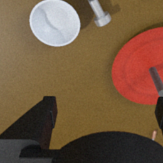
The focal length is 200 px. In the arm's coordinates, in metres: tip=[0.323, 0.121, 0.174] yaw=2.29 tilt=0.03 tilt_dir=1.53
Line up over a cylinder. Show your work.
Cylinder: at (157, 81)
Going straight down, the gripper lands at: (96, 6)
Offset right in the picture ≈ 0.124 m
Offset up in the picture ≈ -0.144 m
Picture right, in the arm's axes = (cos(yaw), sin(yaw)) = (cos(2.29), sin(2.29)) = (-0.659, 0.752)
Picture up, in the arm's axes = (-sin(yaw), cos(yaw)) = (-0.752, -0.659)
Move = offset right × picture right + offset up × picture up = 0.124 × (-0.659, 0.752) + (-0.144) × (-0.752, -0.659) = (0.027, 0.188) m
Target = tip + move = (0.323, 0.121) + (0.027, 0.188) = (0.350, 0.309) m
Distance to move = √(0.027² + 0.188²) = 0.190 m
Lined up already (within 0.02 m)? 0.190 ≥ 0.02, so no
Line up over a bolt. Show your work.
Bolt: at (93, 2)
Going straight down, the gripper lands at: (96, 6)
Offset right in the picture ≈ -0.006 m
Offset up in the picture ≈ 0.008 m
Picture right, in the arm's axes = (cos(yaw), sin(yaw)) = (cos(2.29), sin(2.29)) = (-0.659, 0.752)
Picture up, in the arm's axes = (-sin(yaw), cos(yaw)) = (-0.752, -0.659)
Move = offset right × picture right + offset up × picture up = -0.006 × (-0.659, 0.752) + 0.008 × (-0.752, -0.659) = (-0.002, -0.010) m
Target = tip + move = (0.323, 0.121) + (-0.002, -0.010) = (0.321, 0.111) m
Distance to move = √((-0.002)² + (-0.010)²) = 0.010 m
Lined up already (within 0.02 m)? 0.010 < 0.02, so yes
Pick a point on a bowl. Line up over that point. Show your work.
Bowl: at (54, 22)
Going straight down, the gripper lands at: (96, 6)
Offset right in the picture ≈ -0.080 m
Offset up in the picture ≈ -0.037 m
Picture right, in the arm's axes = (cos(yaw), sin(yaw)) = (cos(2.29), sin(2.29)) = (-0.659, 0.752)
Picture up, in the arm's axes = (-sin(yaw), cos(yaw)) = (-0.752, -0.659)
Move = offset right × picture right + offset up × picture up = -0.080 × (-0.659, 0.752) + (-0.037) × (-0.752, -0.659) = (0.081, -0.036) m
Target = tip + move = (0.323, 0.121) + (0.081, -0.036) = (0.404, 0.085) m
Distance to move = √(0.081² + (-0.036)²) = 0.089 m
Lined up already (within 0.02 m)? 0.089 ≥ 0.02, so no
